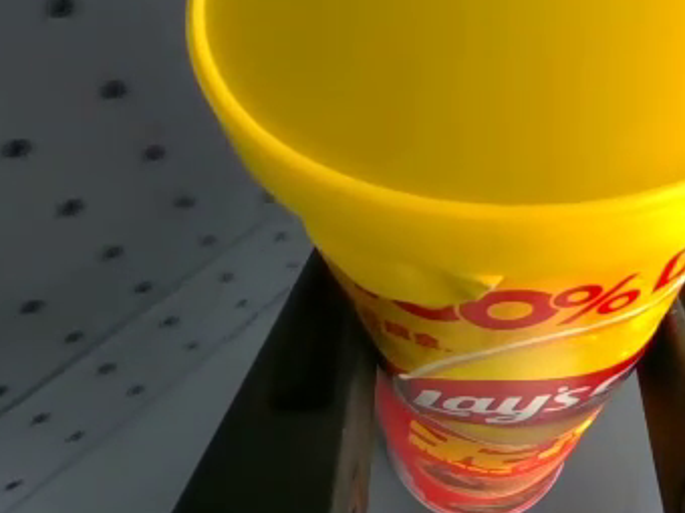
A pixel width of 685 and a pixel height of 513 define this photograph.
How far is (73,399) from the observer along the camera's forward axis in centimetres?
25.0

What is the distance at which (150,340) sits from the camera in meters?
0.26

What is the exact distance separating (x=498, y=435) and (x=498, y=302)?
46 mm

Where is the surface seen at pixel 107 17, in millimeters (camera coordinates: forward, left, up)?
(158, 53, 55)

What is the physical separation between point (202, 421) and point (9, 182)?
0.13 metres

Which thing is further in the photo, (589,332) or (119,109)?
(119,109)

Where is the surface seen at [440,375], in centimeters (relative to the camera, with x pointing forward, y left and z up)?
(8.7, -1.3, -1.6)

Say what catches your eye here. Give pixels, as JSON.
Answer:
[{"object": "can", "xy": [510, 167]}]

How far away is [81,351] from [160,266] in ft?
0.13

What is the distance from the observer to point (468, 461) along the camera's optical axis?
0.12 meters

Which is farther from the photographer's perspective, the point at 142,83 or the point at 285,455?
the point at 142,83

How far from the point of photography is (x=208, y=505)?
0.07 metres

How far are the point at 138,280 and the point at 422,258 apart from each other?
0.608 feet

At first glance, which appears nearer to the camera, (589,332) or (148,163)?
(589,332)

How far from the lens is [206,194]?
220 millimetres

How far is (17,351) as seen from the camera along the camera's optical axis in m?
0.22

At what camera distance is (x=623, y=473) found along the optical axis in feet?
0.74

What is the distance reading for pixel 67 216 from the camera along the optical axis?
19.4 centimetres
